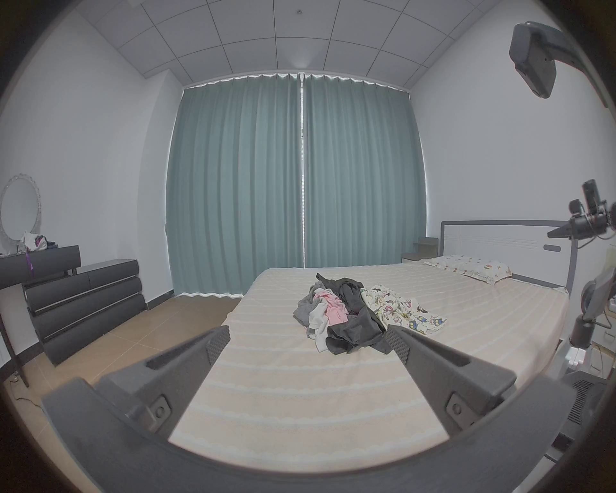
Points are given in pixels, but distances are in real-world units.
The distance of the spot at column 215, row 237 from the spot at column 359, row 204 is about 1.69 m.
In this image, the depth of the spot at column 210, row 190 is roughly 1.68 m.
The camera sees the spot at column 280, row 167 at a depth of 1.72 m.
The spot at column 359, row 204 sits 1.83 m from the camera.
In this image, the depth of the spot at column 409, row 358 is roughly 0.07 m.
Judging by eye, the spot at column 215, row 237 is 1.74 m from the camera.
From the lens, the spot at column 183, row 167 is about 1.62 m away.
Going straight from the spot at column 280, row 167 to the spot at column 210, row 190 covers 0.83 m.
